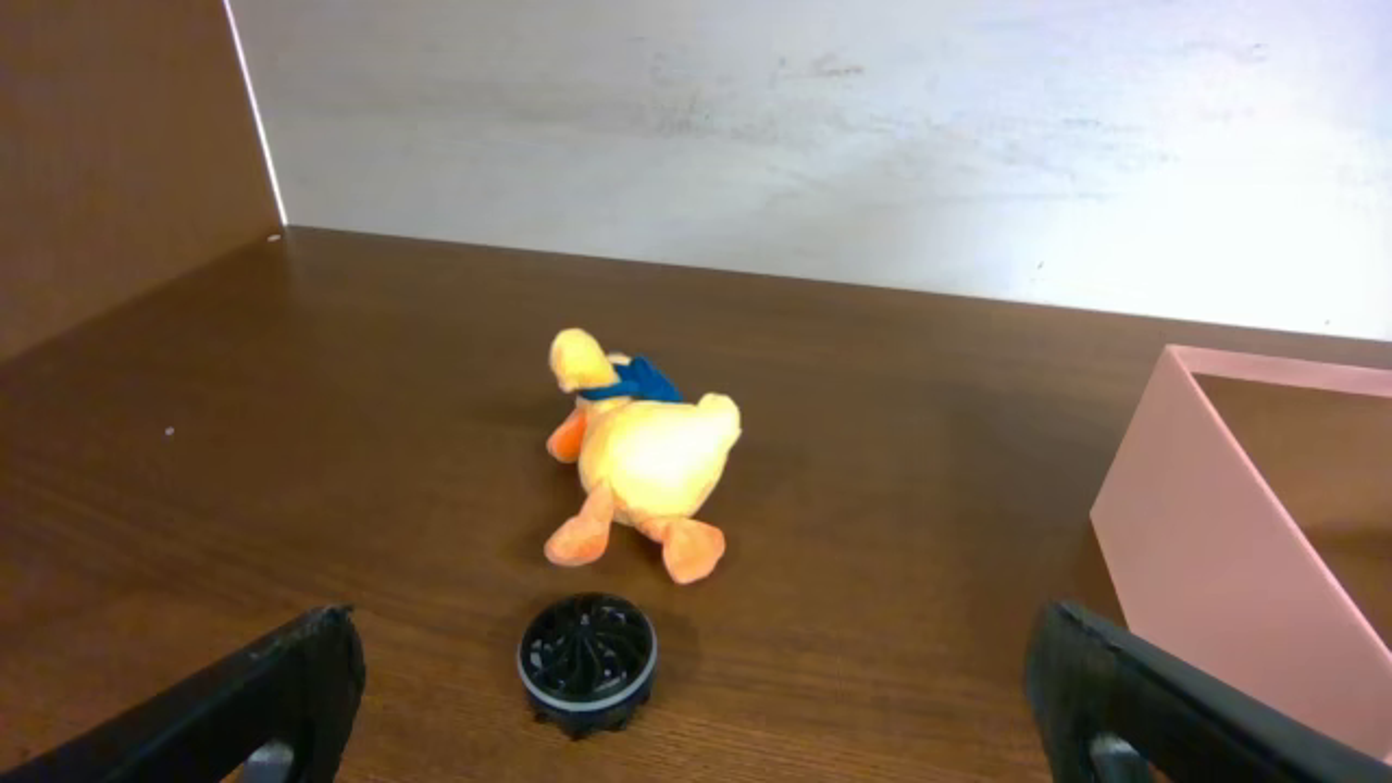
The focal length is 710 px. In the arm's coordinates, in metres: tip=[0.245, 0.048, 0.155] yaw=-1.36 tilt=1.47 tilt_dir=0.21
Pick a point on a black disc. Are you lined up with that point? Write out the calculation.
Black disc: pixel (586, 651)
Where the gripper would land if lowered vertically: below the image
Offset right in the image: about -0.037 m
Offset up in the image: about 0.106 m
Image right, in the arm's axes = (cos(yaw), sin(yaw)) = (cos(-1.36), sin(-1.36)) = (0.209, -0.978)
Image up, in the arm's axes = (-sin(yaw), cos(yaw)) = (0.978, 0.209)
Move = offset right * image right + offset up * image up = -0.037 * (0.209, -0.978) + 0.106 * (0.978, 0.209) = (0.096, 0.058) m
New position = tip + move = (0.245, 0.048) + (0.096, 0.058) = (0.341, 0.106) m
Distance to move = sqrt(0.096^2 + 0.058^2) = 0.112 m
Lined up (within 0.02 m)? 0.112 >= 0.02, so no
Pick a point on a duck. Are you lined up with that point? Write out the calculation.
Duck: pixel (642, 455)
Where the gripper would land if lowered vertically: below the image
Offset right in the image: about -0.022 m
Offset up in the image: about 0.193 m
Image right, in the arm's axes = (cos(yaw), sin(yaw)) = (cos(-1.36), sin(-1.36)) = (0.209, -0.978)
Image up, in the arm's axes = (-sin(yaw), cos(yaw)) = (0.978, 0.209)
Move = offset right * image right + offset up * image up = -0.022 * (0.209, -0.978) + 0.193 * (0.978, 0.209) = (0.184, 0.062) m
New position = tip + move = (0.245, 0.048) + (0.184, 0.062) = (0.429, 0.110) m
Distance to move = sqrt(0.184^2 + 0.062^2) = 0.194 m
Lined up (within 0.02 m)? 0.194 >= 0.02, so no
